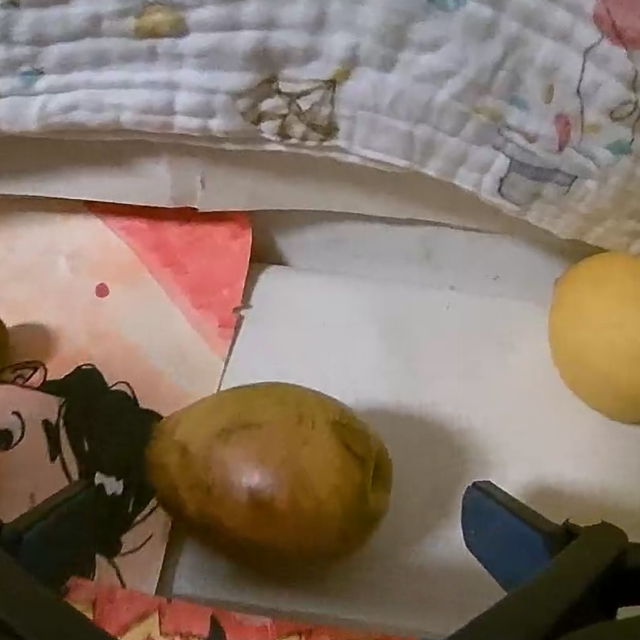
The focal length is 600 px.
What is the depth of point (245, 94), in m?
0.176
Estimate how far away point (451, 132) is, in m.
0.170
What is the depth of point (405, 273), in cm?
24.2
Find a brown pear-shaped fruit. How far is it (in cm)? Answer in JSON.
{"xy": [274, 473], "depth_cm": 14.0}
